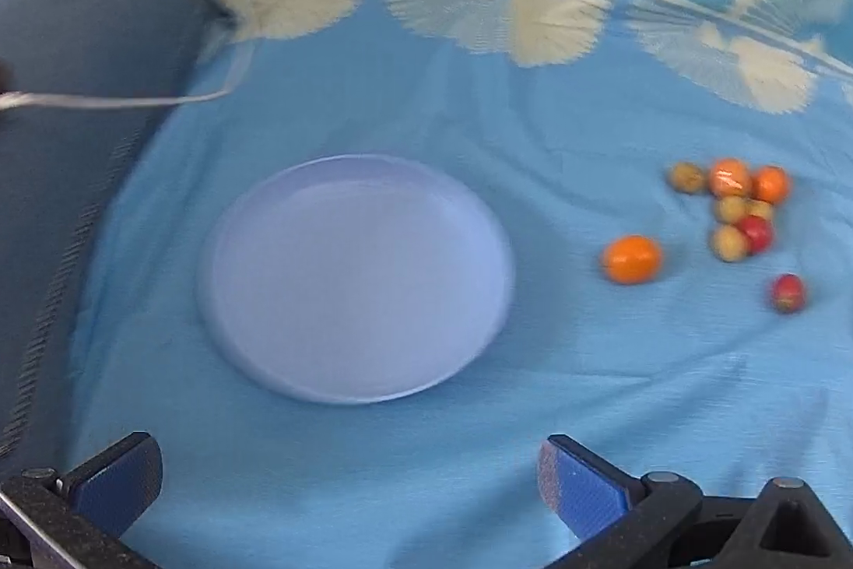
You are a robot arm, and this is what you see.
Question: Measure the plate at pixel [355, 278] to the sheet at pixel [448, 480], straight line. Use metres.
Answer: 0.157

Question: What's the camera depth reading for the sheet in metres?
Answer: 0.312

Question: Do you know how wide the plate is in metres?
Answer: 0.227

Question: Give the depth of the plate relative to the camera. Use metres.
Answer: 0.403

